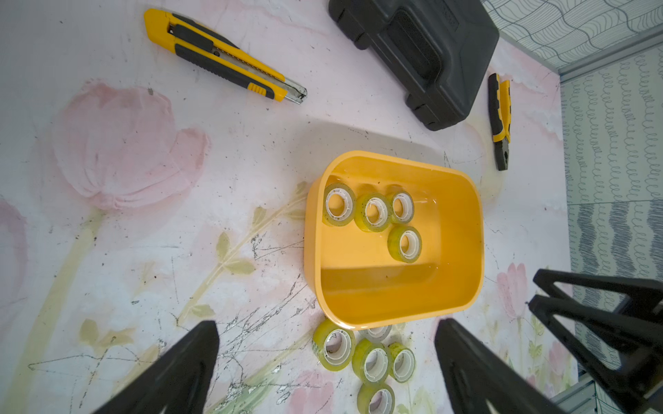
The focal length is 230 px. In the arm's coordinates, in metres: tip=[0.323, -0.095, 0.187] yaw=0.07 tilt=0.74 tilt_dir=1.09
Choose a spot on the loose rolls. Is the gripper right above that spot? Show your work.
Loose rolls: at (335, 345)
Spot straight below the gripper: (259, 275)
Gap right in the picture ≈ 0.089 m
Gap up in the picture ≈ -0.080 m
Picture right, in the arm's axes = (cos(yaw), sin(yaw)) = (cos(0.07), sin(0.07)) = (0.998, 0.070)
Picture up, in the arm's axes = (-sin(yaw), cos(yaw)) = (-0.070, 0.998)
Move = gap right * picture right + gap up * picture up = 0.089 * (0.998, 0.070) + (-0.080) * (-0.070, 0.998) = (0.094, -0.074) m
New position = tip + move = (0.323, -0.095) + (0.094, -0.074) = (0.417, -0.169) m
Length of the move = sqrt(0.094^2 + (-0.074)^2) = 0.120 m
Lined up (within 0.02 m)? 0.120 >= 0.02, so no
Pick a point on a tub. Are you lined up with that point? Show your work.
Tub: at (394, 162)
Spot straight below the gripper: (259, 275)
Gap right in the picture ≈ 0.128 m
Gap up in the picture ≈ 0.112 m
Picture right, in the arm's axes = (cos(yaw), sin(yaw)) = (cos(0.07), sin(0.07)) = (0.998, 0.070)
Picture up, in the arm's axes = (-sin(yaw), cos(yaw)) = (-0.070, 0.998)
Move = gap right * picture right + gap up * picture up = 0.128 * (0.998, 0.070) + 0.112 * (-0.070, 0.998) = (0.120, 0.121) m
New position = tip + move = (0.323, -0.095) + (0.120, 0.121) = (0.443, 0.026) m
Length of the move = sqrt(0.120^2 + 0.121^2) = 0.170 m
Lined up (within 0.02 m)? 0.170 >= 0.02, so no
